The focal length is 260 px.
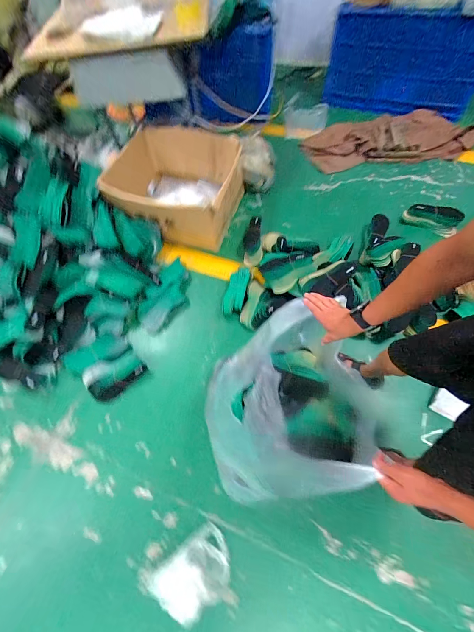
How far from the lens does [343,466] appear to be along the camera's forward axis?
1.837ft

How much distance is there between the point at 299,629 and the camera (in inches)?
35.11

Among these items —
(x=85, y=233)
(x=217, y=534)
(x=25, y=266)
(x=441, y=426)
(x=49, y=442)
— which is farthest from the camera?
(x=85, y=233)

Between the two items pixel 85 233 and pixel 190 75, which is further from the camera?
pixel 190 75

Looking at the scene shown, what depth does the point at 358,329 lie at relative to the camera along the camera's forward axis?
0.64 meters

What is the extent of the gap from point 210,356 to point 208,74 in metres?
2.32

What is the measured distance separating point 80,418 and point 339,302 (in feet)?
4.08

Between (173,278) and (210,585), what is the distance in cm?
131.8

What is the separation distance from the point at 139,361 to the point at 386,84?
215.7cm

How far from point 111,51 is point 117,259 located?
5.036 ft

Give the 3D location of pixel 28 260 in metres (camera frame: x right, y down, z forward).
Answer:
(-1.087, -0.291, 1.376)

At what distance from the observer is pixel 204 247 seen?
1.71m

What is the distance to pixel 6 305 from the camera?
1406 mm

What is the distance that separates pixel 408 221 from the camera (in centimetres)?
153.1

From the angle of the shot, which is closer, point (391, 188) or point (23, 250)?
point (23, 250)

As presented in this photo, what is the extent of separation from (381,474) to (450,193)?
1.85 meters

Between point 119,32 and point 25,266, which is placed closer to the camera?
point 25,266

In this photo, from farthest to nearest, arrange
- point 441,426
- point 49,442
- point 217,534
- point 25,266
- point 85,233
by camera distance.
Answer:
point 85,233, point 25,266, point 49,442, point 441,426, point 217,534

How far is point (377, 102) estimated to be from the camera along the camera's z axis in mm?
1807

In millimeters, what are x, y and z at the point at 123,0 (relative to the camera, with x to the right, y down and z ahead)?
(-742, -2055, 1720)

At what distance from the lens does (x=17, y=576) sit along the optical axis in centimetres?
106.7

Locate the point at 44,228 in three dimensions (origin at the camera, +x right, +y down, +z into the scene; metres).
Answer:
(-1.018, -0.462, 1.393)

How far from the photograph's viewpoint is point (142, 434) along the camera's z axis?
120.5cm
